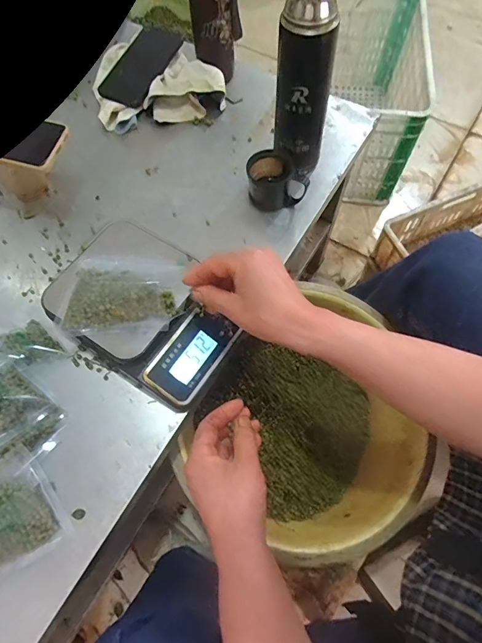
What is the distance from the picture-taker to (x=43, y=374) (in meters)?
0.454

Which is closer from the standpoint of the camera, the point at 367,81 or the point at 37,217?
the point at 37,217

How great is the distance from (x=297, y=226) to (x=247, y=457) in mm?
333

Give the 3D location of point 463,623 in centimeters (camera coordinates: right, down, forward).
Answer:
(19.1, 25.8, 33.4)

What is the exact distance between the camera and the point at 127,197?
22.72 inches

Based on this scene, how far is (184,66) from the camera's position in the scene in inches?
26.13

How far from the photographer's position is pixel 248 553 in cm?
29.8

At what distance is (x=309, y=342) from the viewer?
34.3 centimetres

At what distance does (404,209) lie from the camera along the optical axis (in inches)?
45.28

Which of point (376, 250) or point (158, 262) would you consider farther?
point (376, 250)

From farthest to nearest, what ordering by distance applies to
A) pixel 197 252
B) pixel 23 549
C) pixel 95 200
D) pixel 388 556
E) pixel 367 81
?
pixel 367 81 > pixel 388 556 > pixel 95 200 > pixel 197 252 > pixel 23 549

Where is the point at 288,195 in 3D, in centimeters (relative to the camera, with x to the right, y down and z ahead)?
(6.8, -18.1, 56.0)

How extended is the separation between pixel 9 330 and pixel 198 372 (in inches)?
9.67

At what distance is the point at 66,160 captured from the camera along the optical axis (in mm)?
612

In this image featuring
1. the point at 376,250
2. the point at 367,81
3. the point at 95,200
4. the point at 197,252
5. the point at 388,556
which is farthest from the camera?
the point at 367,81

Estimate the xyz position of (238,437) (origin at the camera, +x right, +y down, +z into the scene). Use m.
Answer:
(-0.002, 0.107, 0.361)

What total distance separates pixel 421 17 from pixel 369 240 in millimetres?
618

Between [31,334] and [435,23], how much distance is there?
1904 millimetres

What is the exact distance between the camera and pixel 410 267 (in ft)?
1.627

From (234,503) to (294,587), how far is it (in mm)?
384

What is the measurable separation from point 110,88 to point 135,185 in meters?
0.201

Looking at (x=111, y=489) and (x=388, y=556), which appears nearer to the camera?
(x=111, y=489)

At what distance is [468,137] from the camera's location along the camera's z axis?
1276 mm
